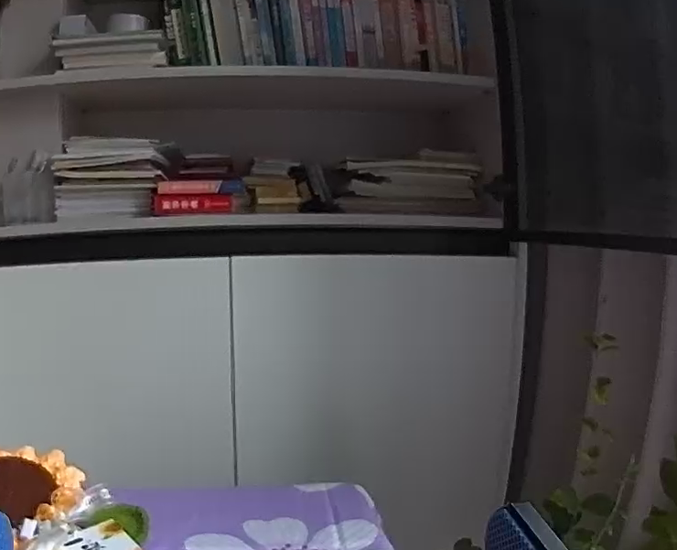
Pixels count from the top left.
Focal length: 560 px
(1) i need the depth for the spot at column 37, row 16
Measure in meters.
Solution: 0.889
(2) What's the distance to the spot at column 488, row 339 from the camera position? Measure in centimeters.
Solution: 102.3
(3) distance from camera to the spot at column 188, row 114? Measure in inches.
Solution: 47.0
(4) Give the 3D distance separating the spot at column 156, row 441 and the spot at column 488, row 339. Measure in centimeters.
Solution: 62.9
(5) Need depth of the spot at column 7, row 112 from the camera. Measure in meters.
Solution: 0.896
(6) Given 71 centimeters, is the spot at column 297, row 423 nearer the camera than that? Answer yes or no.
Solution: No.
